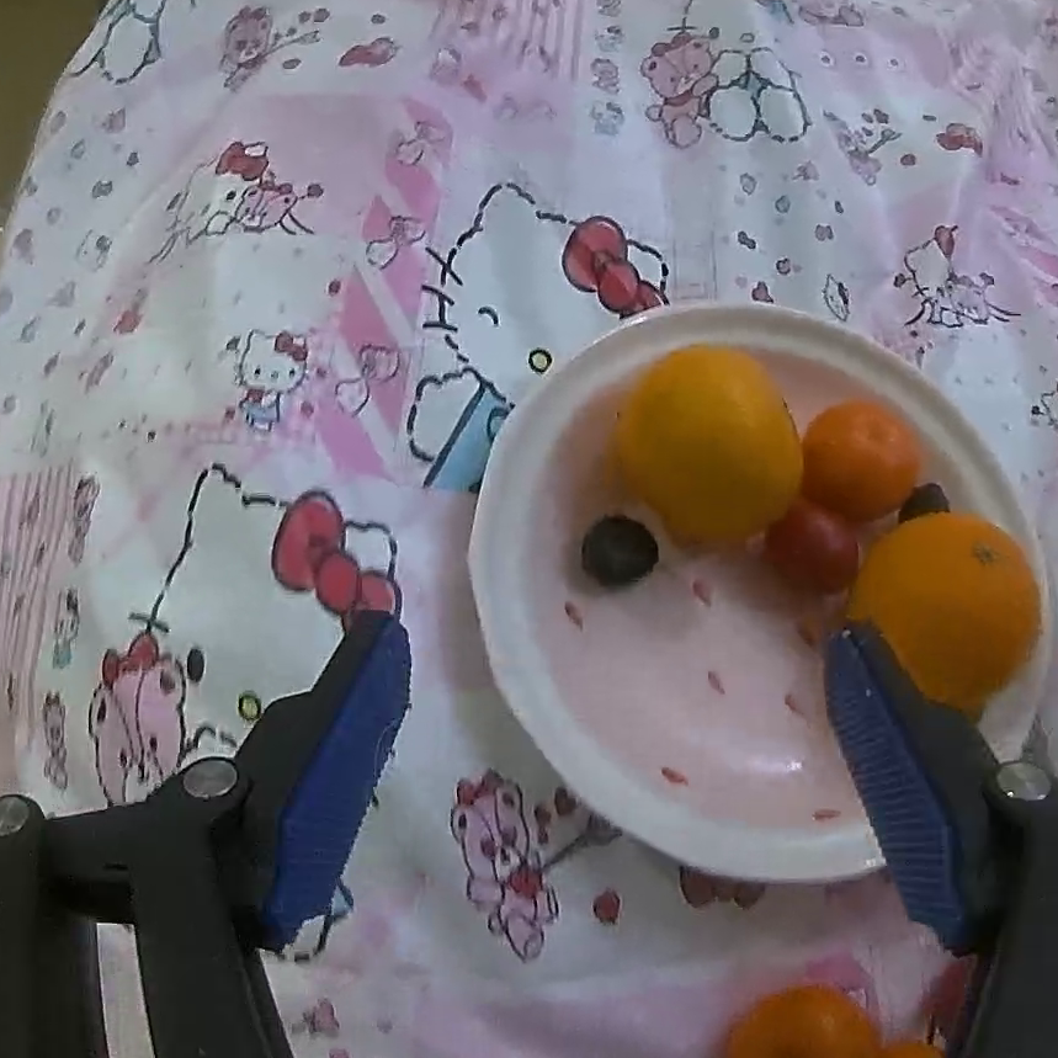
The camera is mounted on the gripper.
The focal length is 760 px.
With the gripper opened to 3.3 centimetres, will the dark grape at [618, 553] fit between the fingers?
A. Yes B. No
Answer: A. Yes
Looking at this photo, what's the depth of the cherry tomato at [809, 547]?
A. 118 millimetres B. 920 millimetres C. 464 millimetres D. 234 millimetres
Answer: D. 234 millimetres
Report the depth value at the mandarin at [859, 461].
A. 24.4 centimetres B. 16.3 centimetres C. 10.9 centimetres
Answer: A. 24.4 centimetres
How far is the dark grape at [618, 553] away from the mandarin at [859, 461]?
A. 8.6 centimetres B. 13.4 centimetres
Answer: A. 8.6 centimetres
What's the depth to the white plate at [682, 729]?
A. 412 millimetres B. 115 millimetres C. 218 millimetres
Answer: C. 218 millimetres
